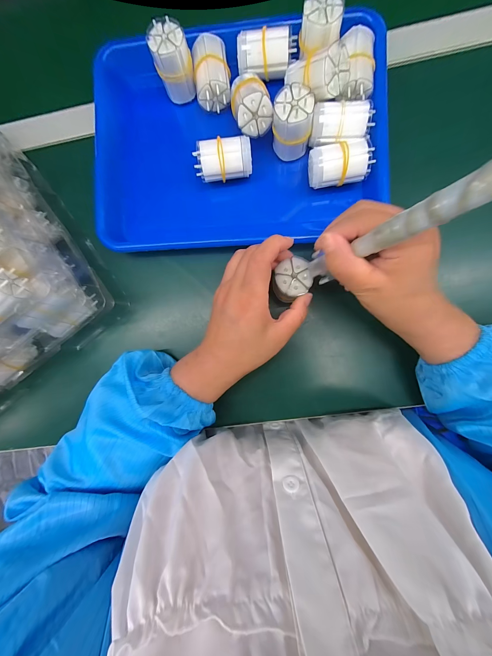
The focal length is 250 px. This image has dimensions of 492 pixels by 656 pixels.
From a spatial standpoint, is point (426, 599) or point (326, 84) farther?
point (326, 84)

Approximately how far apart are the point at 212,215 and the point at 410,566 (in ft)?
1.24

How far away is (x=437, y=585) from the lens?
0.402 ft

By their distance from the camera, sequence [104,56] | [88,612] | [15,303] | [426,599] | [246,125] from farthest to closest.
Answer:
[104,56] → [246,125] → [15,303] → [88,612] → [426,599]

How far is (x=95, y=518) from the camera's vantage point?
21.0cm

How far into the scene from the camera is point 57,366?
347 millimetres

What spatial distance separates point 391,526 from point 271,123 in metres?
0.36

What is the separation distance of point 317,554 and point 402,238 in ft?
0.65

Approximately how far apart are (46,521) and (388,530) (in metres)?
0.26

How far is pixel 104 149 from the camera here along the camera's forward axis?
11.78 inches

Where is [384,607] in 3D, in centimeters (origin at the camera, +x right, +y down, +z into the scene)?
(7.2, 14.5, 12.8)

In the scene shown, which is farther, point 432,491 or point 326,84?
point 326,84

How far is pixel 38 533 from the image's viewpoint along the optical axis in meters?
0.20

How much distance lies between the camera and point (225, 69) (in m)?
0.28

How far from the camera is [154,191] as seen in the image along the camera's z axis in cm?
31.9

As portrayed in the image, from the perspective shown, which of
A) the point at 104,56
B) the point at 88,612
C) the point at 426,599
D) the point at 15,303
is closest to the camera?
the point at 426,599

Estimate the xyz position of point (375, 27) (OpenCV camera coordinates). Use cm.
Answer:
(13.7, -31.8, 26.5)

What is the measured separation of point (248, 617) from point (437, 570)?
10.0cm

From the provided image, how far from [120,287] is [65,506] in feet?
0.77

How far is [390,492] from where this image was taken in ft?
0.54

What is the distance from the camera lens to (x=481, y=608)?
11.3 cm

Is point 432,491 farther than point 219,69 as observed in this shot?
No

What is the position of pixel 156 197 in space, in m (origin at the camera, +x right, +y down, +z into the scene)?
(-0.115, -0.167, 0.320)
